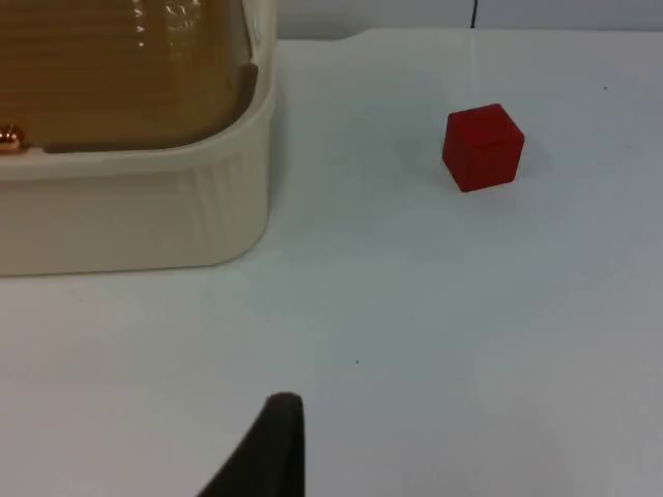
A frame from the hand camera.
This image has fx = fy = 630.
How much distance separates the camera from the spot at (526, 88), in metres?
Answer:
0.654 metres
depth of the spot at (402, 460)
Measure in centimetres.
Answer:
39.6 centimetres
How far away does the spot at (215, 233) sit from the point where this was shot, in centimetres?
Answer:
47.4 centimetres
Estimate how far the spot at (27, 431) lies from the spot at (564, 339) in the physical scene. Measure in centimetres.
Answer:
36.9 centimetres
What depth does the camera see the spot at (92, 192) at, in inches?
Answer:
16.4 inches
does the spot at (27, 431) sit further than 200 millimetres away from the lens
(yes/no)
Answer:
Yes
